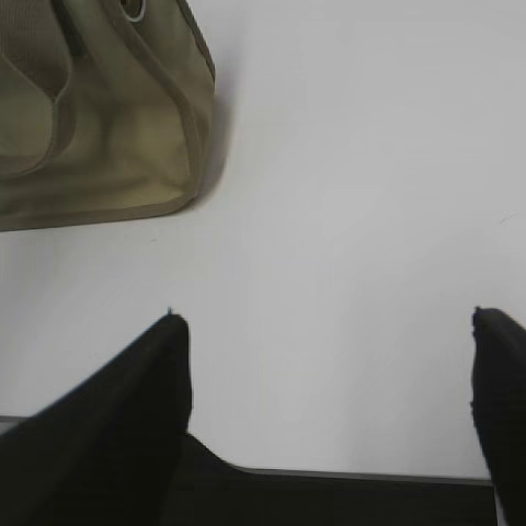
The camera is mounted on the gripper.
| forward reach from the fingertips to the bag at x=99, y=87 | 28.3 cm |
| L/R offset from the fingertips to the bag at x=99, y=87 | left: 15.2 cm |
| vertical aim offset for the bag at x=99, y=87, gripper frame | up: 1.8 cm |
